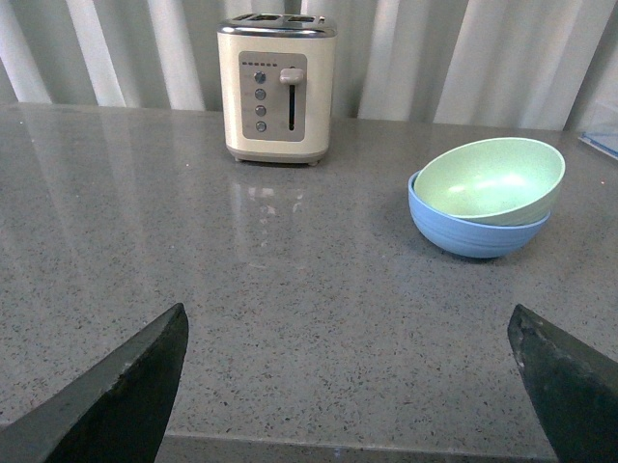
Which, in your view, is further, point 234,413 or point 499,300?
point 499,300

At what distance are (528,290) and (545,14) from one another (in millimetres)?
607

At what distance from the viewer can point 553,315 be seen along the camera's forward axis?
320 mm

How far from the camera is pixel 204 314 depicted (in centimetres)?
30.7

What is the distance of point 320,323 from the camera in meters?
0.303

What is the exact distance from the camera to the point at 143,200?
464 mm

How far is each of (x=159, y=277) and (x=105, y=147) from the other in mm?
376

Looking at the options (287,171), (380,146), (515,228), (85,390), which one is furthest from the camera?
(380,146)

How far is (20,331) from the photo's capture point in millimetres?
285

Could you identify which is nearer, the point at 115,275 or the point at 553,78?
the point at 115,275

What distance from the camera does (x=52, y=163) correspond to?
1.800 feet

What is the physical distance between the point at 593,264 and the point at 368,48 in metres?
0.545

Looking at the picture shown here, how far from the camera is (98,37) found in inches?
28.48

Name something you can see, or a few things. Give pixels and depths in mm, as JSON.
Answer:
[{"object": "green bowl", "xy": [491, 179], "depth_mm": 425}, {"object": "toaster", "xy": [279, 86], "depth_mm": 487}, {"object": "blue bowl", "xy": [472, 232], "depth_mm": 338}]

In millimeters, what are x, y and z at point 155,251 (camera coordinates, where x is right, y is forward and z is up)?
(-150, 377, -14)

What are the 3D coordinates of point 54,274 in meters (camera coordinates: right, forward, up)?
(-0.228, 0.342, -0.033)

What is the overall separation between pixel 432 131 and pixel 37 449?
78.0cm

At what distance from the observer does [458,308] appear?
0.323 m
